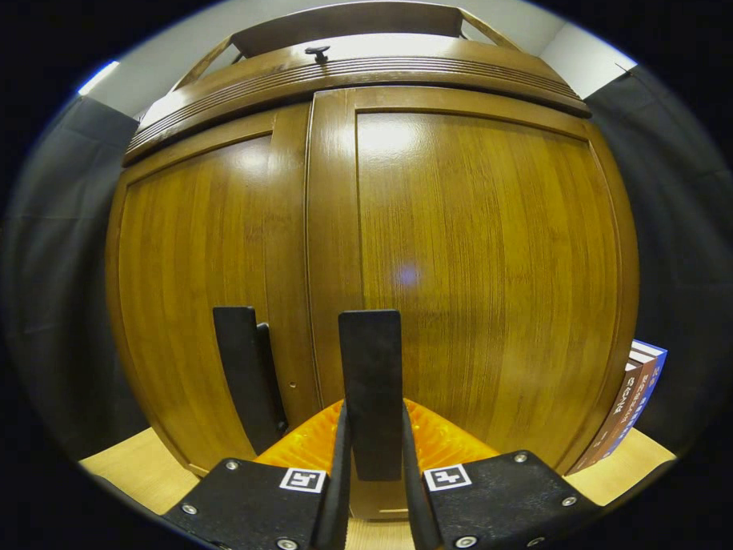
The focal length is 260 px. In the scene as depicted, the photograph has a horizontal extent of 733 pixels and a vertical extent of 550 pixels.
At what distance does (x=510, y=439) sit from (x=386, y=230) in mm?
252

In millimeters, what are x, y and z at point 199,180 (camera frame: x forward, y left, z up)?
(189, 155, 102)

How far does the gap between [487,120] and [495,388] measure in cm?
25.5

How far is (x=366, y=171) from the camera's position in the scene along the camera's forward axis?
17.5 cm

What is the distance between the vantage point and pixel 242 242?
0.612ft

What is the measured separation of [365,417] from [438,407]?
0.287 ft

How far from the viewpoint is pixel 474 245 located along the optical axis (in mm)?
169

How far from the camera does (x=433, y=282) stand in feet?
0.56

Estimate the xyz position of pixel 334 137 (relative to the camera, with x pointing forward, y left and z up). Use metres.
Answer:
(0.174, 0.025, 0.123)

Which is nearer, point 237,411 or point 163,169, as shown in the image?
point 237,411

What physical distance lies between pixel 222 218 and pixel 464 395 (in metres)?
0.26

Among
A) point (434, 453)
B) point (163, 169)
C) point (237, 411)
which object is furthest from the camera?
point (163, 169)

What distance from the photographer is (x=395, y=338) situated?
0.12m

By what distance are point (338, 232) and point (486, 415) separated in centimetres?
20.9

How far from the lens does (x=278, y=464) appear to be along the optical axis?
0.228ft

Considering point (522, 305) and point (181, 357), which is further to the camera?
point (181, 357)

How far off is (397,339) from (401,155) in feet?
0.48

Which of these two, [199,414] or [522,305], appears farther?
[199,414]

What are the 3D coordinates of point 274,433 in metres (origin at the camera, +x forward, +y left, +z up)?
(0.156, 0.073, -0.140)

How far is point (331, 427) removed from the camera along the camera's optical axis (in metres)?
0.11

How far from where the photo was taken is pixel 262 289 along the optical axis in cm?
18.6

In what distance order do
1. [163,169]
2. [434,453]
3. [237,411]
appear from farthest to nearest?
[163,169], [237,411], [434,453]

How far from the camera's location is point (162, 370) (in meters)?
0.20
